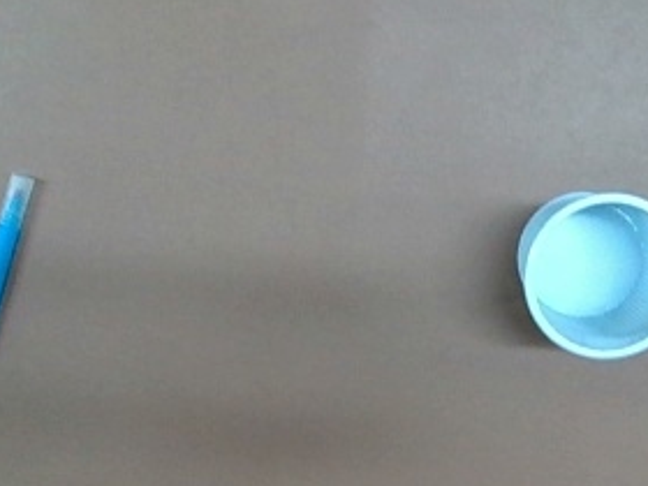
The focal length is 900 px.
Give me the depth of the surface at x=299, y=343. Relative to the camera, the surface at x=299, y=343 sits at a depth of 0.60 m.
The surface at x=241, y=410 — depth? The camera is separated from the surface at x=241, y=410 by 0.61 m.
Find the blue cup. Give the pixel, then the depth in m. x=605, y=278, 0.56 m
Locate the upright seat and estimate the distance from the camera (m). I'd need a view that shows the upright seat, and this one doesn't.
